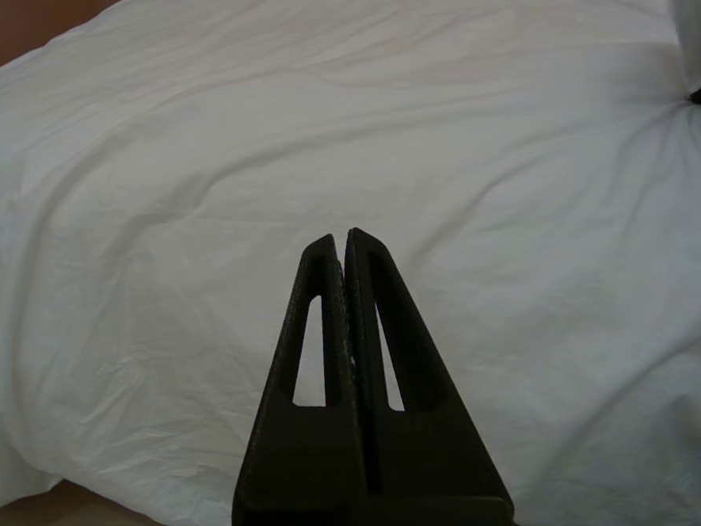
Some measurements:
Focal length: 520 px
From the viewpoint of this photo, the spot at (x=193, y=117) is 48.4 centimetres away.
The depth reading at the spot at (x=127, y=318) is 46.4 centimetres.
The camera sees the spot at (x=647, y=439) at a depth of 45.0 centimetres.
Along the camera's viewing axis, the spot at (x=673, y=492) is 49.9 centimetres out.
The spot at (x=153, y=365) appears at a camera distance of 48.1 centimetres.
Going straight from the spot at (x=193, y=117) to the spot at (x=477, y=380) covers 35.1 centimetres.
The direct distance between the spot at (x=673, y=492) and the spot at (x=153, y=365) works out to 49.9 centimetres.
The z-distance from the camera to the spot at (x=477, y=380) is 43.6 centimetres.
